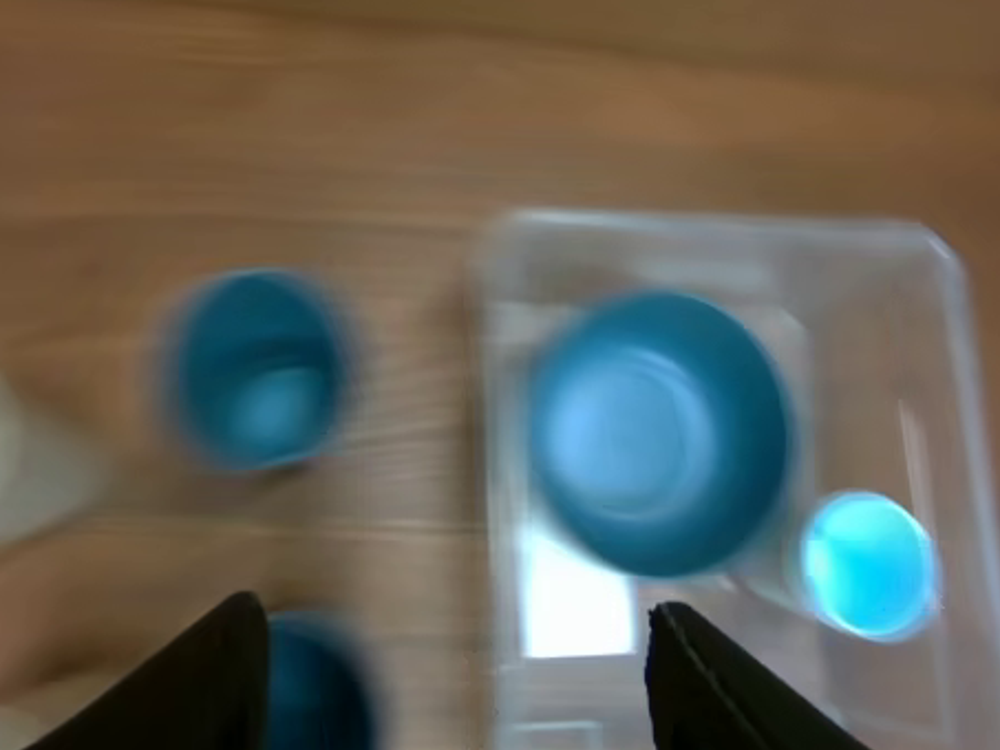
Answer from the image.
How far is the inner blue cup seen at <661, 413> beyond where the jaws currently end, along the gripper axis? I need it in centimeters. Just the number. 35.3
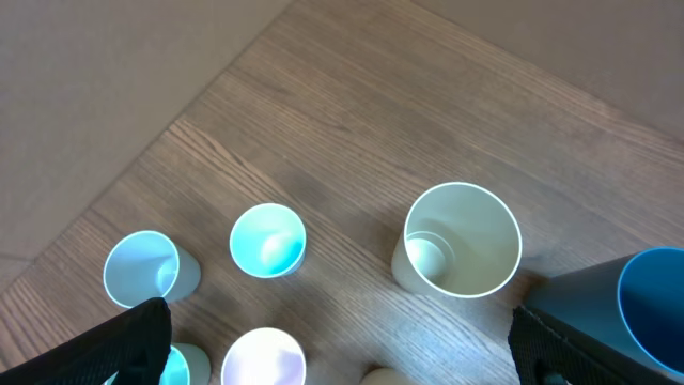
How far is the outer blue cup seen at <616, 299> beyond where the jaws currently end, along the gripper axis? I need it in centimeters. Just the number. 12.8
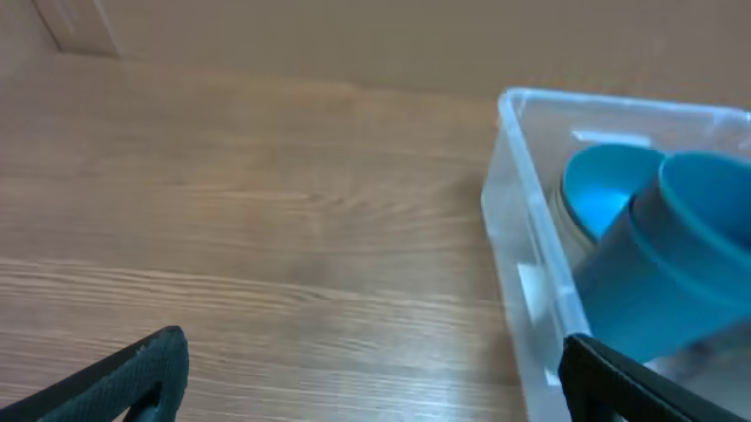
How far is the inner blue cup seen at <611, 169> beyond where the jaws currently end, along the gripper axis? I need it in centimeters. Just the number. 32.0
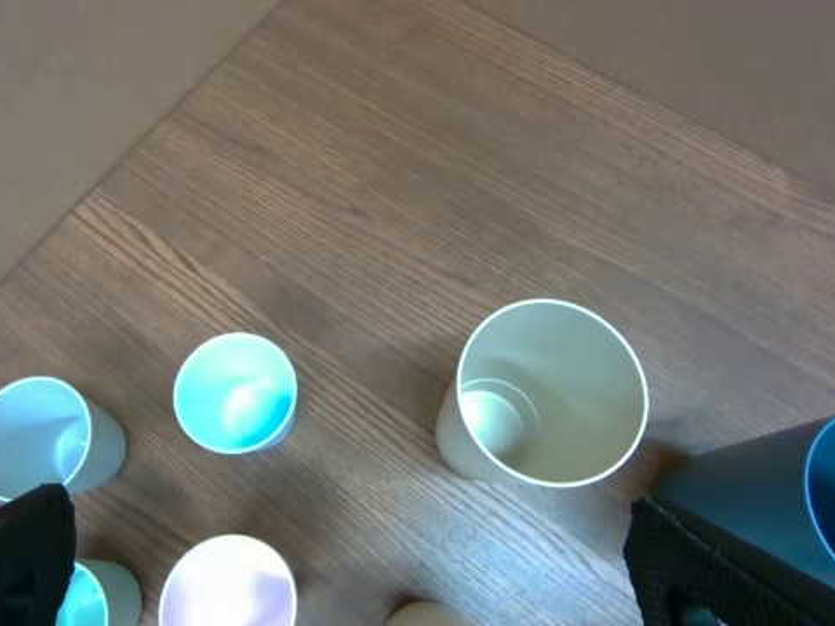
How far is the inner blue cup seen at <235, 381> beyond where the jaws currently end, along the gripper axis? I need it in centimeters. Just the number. 28.2
